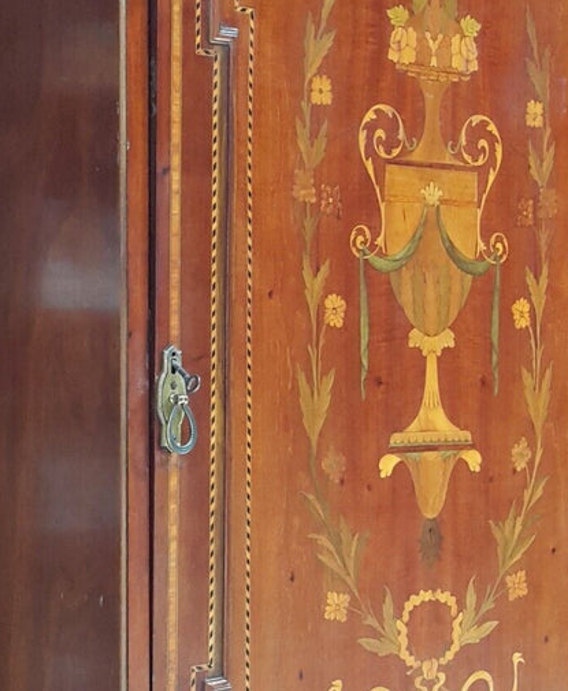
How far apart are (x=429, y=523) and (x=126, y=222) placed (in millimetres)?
515

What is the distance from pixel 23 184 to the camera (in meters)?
1.81

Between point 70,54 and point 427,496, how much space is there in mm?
624

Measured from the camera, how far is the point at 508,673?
2.00m

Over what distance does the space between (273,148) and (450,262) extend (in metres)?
0.27

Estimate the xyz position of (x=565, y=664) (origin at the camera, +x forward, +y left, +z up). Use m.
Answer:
(2.05, -0.34, -0.39)

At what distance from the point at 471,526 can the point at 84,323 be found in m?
0.53

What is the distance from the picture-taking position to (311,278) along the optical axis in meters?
1.82

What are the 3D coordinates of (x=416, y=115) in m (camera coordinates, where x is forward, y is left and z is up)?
(1.90, -0.15, 0.25)

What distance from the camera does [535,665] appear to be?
202 centimetres

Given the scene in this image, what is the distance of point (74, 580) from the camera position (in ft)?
5.70

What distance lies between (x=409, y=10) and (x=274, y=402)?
1.52ft

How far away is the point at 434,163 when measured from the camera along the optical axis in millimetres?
1915

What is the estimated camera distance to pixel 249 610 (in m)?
1.78

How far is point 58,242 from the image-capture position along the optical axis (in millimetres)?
1760

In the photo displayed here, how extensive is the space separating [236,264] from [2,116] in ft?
1.00

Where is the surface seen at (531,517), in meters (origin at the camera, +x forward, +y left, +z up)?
(2.02, -0.29, -0.20)

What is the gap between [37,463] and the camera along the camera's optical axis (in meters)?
1.78
